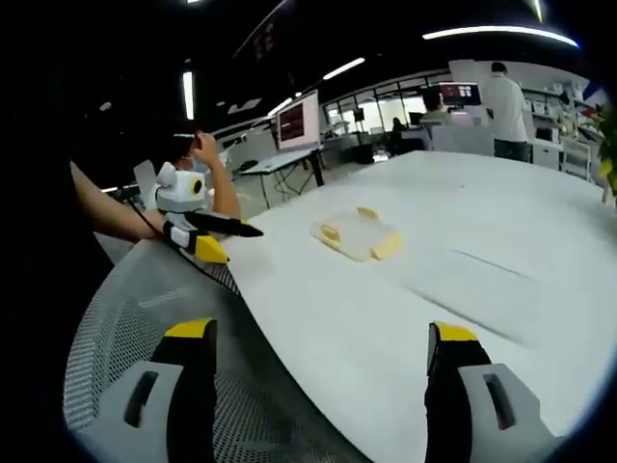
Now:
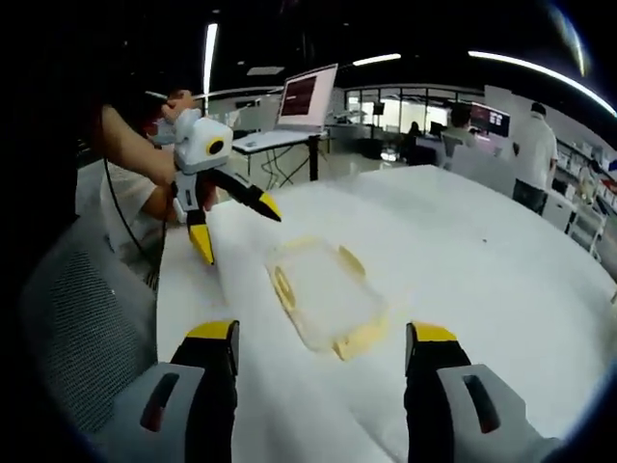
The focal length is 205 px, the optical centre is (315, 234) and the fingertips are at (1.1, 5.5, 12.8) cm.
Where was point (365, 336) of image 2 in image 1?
[389, 245]
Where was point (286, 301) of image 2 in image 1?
[333, 241]
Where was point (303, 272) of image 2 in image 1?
[340, 224]
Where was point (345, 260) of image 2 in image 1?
[363, 215]
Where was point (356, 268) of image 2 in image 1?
[371, 216]
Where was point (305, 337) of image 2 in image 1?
[351, 255]
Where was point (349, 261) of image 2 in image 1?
[366, 214]
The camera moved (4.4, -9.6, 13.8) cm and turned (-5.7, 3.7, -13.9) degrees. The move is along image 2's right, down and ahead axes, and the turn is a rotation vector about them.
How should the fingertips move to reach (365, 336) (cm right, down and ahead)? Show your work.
Same point in image 1: (389, 245)
Lens distortion: too large to triangulate
Depth ≈ 19.6 cm
Right of the camera ≈ 5.4 cm
Down from the camera ≈ 10.9 cm
From the fingertips = (right, down, depth) − fingertips = (5.4, 10.9, 19.6) − (1.1, 5.5, 12.8) = (4.3, 5.4, 6.8) cm
Between the fingers? no
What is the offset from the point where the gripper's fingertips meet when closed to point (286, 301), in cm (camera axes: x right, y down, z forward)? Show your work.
Same point in image 1: (333, 241)
Lens distortion: small
Without the rotation = (333, 241) rotated by (5.7, -3.7, 13.9) degrees = (320, 223)
Parallax in y = 223 − 301 = -78 px
Pixels from centre = 223 − 234 = -11 px
Depth = (focal length × move down − pixels from centre × move ahead) ÷ parallax = (205 × (-9.6) − (-11) × 13.8) ÷ (-78) = (-1968 − (-151.8)) ÷ (-78) = -1816.2 ÷ (-78) = 23.3 cm
Right of the camera ≈ -3.4 cm
Down from the camera ≈ 7.9 cm
From the fingertips = (right, down, depth) − fingertips = (-3.4, 7.9, 23.3) − (1.1, 5.5, 12.8) = (-4.5, 2.4, 10.5) cm
Between the fingers? no
